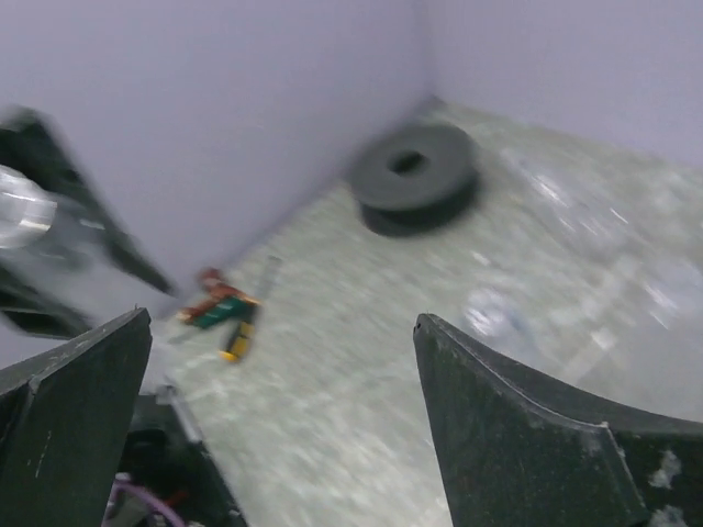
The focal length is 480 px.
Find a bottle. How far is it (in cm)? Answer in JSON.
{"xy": [48, 257], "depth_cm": 23.6}
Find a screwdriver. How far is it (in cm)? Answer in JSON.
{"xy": [236, 346], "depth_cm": 67.8}
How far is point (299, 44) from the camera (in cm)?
75.1
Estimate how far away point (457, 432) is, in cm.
10.8
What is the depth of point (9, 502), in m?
0.079
